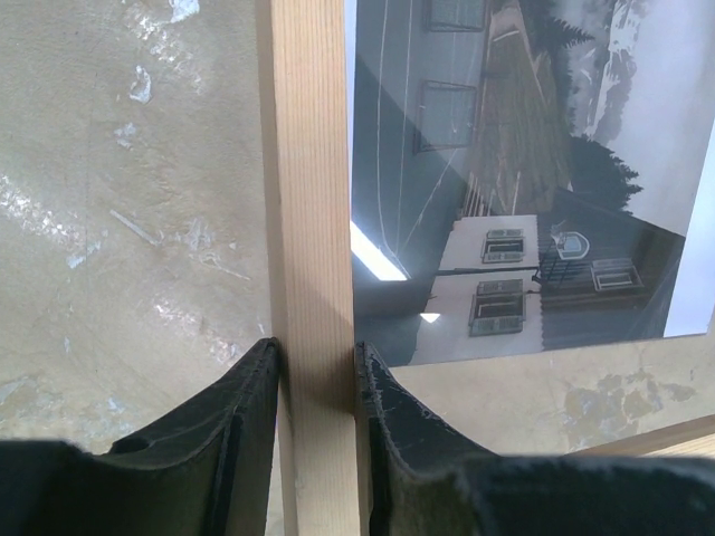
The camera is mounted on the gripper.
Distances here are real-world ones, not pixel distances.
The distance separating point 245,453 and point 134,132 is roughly 179 mm.
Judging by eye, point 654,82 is 273 mm from the camera.
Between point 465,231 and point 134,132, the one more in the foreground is point 134,132.
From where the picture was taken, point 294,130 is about 123 mm away.
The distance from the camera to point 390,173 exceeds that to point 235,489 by 170 mm.
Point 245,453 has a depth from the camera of 84 mm.
